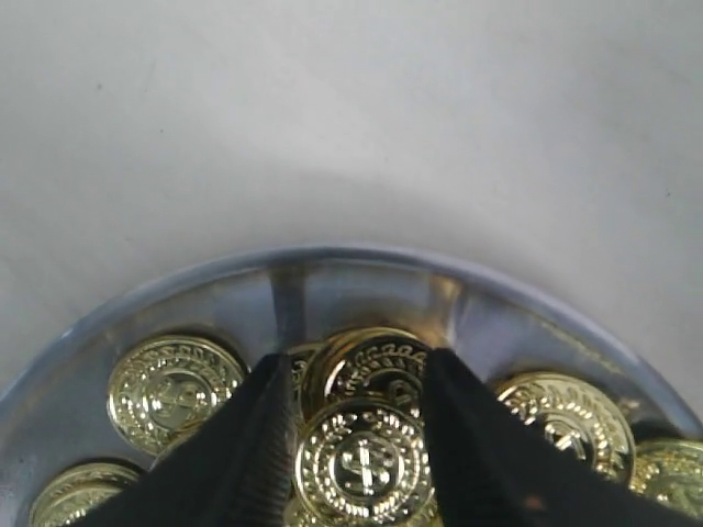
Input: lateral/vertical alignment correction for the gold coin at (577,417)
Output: Move 0.048 m right and 0.003 m down.
